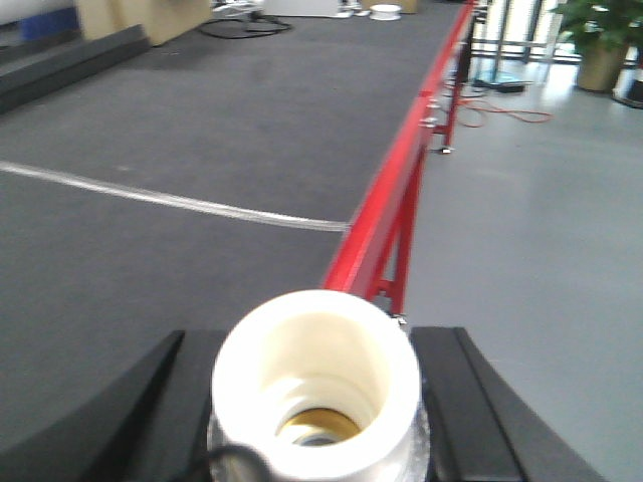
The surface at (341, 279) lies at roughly 0.64 m from the camera.
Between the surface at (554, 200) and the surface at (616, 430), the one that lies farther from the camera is the surface at (554, 200).
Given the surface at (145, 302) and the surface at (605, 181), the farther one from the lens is the surface at (605, 181).
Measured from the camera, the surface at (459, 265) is 1.84 m away.
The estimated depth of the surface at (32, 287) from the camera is 0.64 m.
